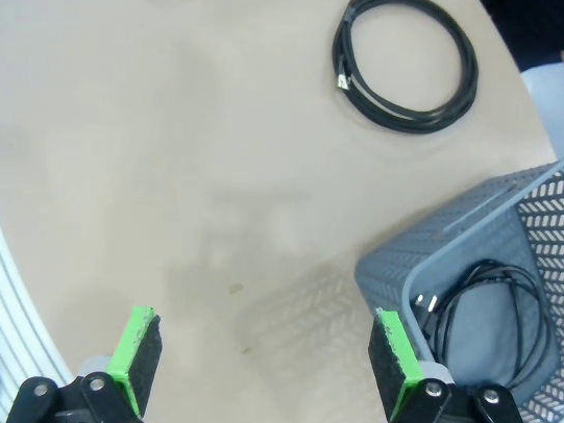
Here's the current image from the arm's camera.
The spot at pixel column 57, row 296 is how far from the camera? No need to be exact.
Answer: 31cm.
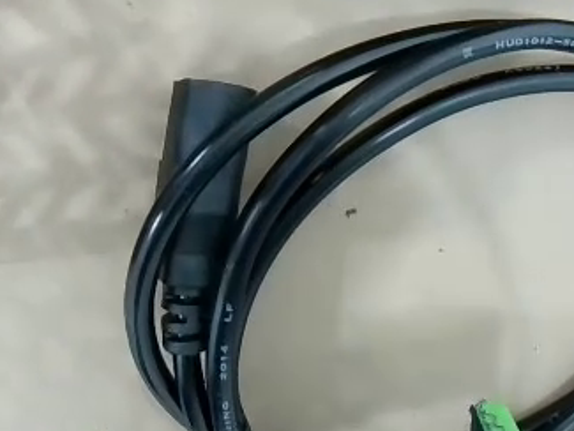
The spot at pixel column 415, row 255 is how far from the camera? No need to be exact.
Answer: 16cm.
